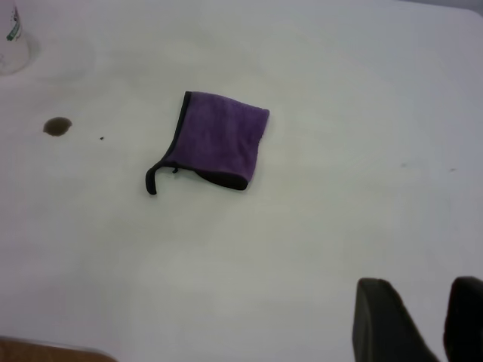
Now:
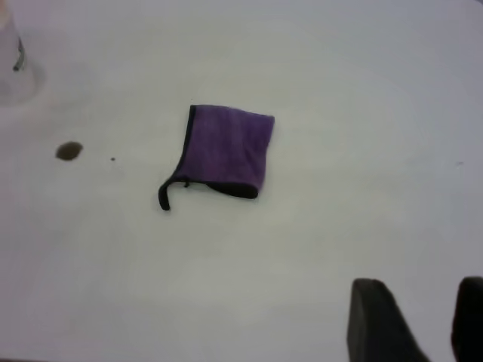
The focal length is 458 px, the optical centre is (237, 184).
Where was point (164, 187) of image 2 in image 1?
[152, 171]
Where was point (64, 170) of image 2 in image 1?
[52, 145]
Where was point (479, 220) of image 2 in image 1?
[463, 230]
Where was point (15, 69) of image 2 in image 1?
[9, 38]
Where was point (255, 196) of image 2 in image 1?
[244, 188]
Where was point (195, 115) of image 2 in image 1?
[190, 101]
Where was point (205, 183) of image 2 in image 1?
[194, 171]
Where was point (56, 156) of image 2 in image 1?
[44, 131]
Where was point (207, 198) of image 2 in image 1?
[195, 186]
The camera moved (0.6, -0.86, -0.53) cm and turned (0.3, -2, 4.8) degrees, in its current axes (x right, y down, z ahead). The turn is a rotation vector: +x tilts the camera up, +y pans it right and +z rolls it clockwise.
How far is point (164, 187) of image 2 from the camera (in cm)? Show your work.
Same point in image 1: (152, 171)
Lens distortion: small
With the camera's turn undone = (152, 171) rotated by (-0.3, 2, -4.8) degrees = (168, 180)
Parallax in y = 180 - 187 = -7 px, too small to triangulate
Depth by eye: about 54.4 cm
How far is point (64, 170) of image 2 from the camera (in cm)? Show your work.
Same point in image 1: (52, 145)
Lens distortion: small
With the camera's turn undone = (52, 145) rotated by (-0.3, 2, -4.8) degrees = (68, 163)
Parallax in y = 163 - 170 = -7 px, too small to triangulate
Depth by eye: about 57.8 cm
